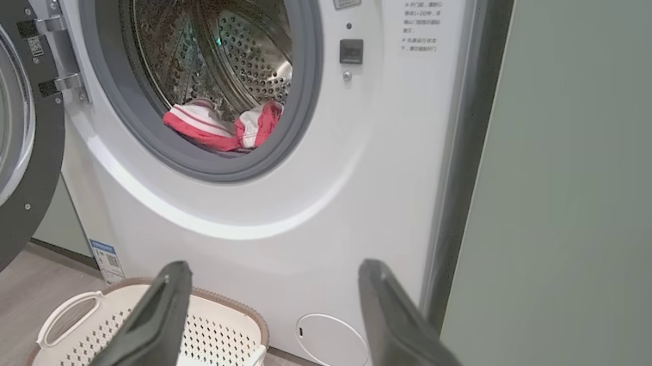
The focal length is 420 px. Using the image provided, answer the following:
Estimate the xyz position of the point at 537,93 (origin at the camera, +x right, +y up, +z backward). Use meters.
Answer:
(0.179, 0.075, -0.396)

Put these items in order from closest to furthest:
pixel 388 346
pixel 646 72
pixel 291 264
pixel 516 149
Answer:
pixel 388 346 → pixel 646 72 → pixel 516 149 → pixel 291 264

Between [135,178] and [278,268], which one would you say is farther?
[135,178]

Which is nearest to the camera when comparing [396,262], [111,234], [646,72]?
[646,72]

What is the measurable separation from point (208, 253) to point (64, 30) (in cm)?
37.4

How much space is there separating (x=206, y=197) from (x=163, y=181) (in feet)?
0.261

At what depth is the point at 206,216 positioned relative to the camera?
0.620 meters

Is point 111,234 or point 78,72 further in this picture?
point 111,234

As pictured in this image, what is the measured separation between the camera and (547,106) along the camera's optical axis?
398 millimetres

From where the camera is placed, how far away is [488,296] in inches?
19.53

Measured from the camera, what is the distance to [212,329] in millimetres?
633

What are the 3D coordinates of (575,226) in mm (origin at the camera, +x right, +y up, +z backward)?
(238, -43, -430)

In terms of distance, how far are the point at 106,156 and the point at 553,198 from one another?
0.605m

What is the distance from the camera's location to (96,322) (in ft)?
2.000

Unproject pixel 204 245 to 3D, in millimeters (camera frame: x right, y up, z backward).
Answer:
(-187, -96, -625)

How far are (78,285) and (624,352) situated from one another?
3.199 feet

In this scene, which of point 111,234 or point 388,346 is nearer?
point 388,346

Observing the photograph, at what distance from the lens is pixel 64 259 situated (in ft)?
3.153

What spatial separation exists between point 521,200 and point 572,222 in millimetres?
50

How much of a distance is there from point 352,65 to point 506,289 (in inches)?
11.71

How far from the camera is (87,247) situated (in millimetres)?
800

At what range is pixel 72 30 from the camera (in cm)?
56.8

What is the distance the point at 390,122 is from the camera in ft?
1.438
